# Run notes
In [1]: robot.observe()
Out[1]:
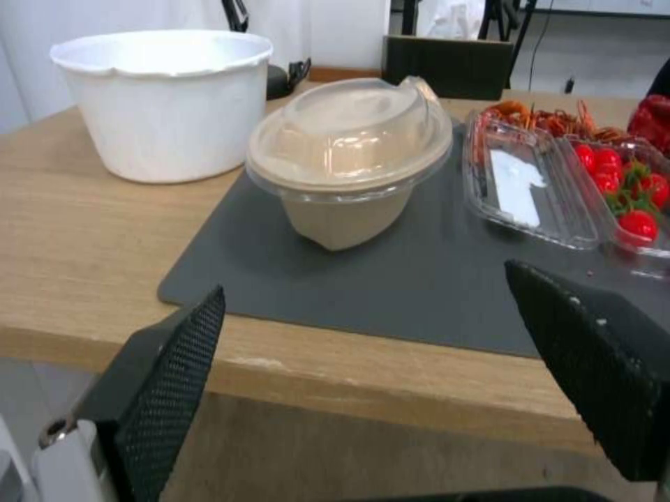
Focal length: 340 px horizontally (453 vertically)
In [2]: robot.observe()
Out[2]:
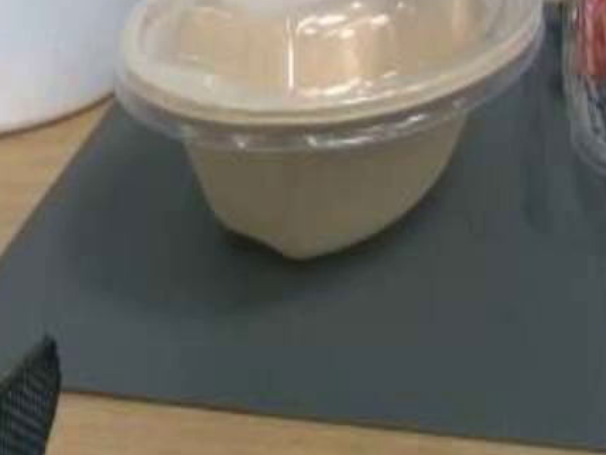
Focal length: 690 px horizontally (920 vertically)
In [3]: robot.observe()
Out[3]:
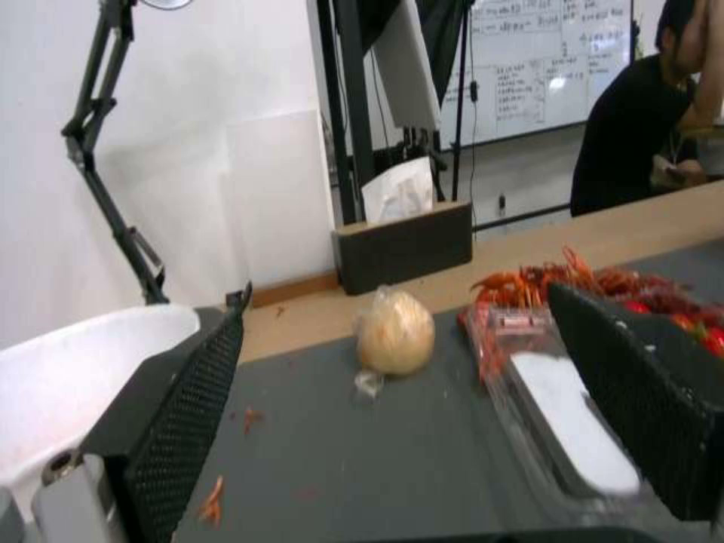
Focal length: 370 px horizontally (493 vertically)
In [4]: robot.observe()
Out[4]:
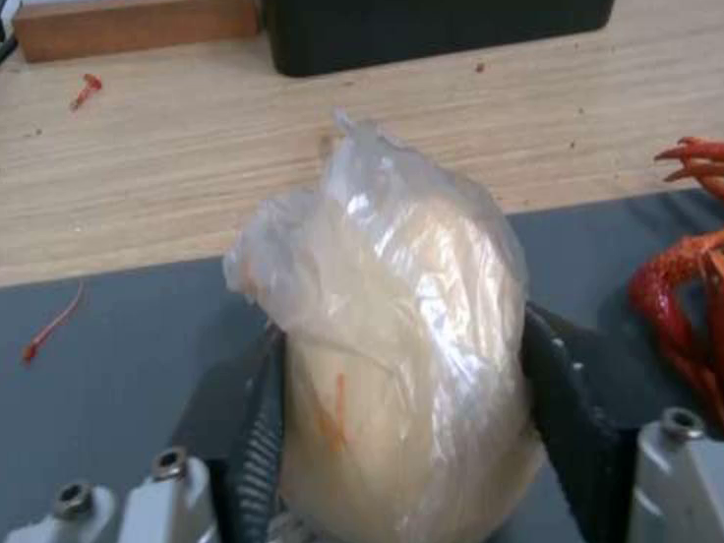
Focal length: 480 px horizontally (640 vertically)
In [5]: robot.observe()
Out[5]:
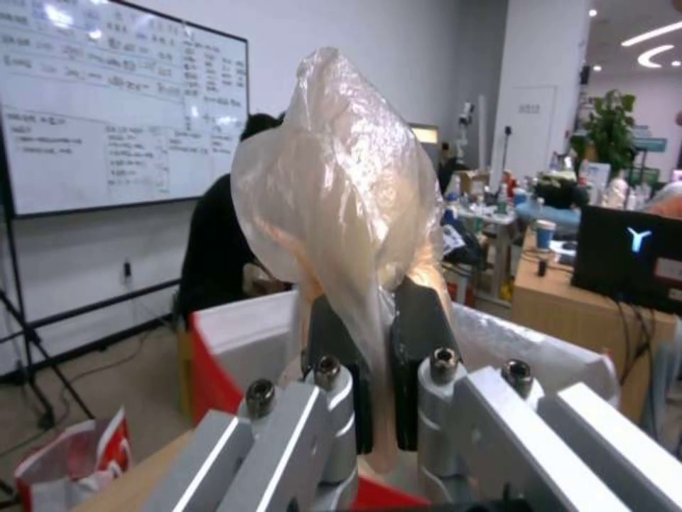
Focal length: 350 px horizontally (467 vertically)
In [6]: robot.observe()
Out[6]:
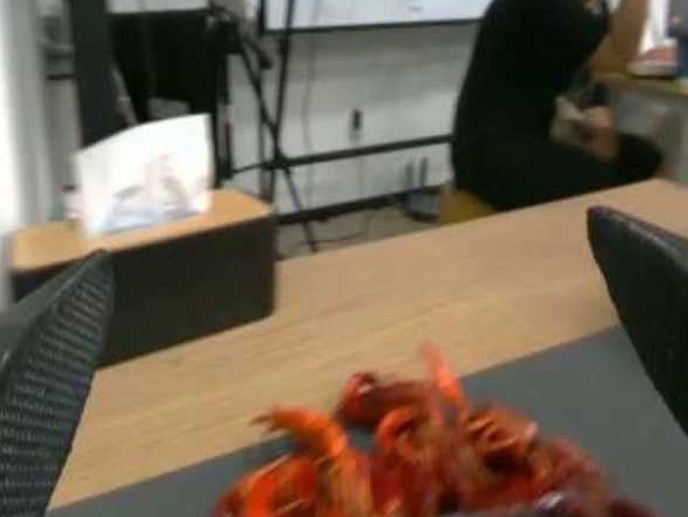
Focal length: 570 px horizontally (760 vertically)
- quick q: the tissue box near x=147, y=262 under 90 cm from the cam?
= Yes.
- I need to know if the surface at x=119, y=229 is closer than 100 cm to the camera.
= Yes.
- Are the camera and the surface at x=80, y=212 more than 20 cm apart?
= Yes.
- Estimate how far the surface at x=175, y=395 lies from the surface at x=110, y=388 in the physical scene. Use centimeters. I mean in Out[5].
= 38.9
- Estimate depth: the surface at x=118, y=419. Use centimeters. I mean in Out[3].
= 7.7
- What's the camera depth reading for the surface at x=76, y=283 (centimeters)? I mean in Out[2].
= 26.1
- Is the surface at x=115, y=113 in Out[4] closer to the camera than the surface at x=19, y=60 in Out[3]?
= Yes.
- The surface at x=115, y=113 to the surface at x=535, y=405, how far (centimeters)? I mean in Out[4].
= 27.5
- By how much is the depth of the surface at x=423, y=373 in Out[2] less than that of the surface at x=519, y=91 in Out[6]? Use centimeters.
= 162.6
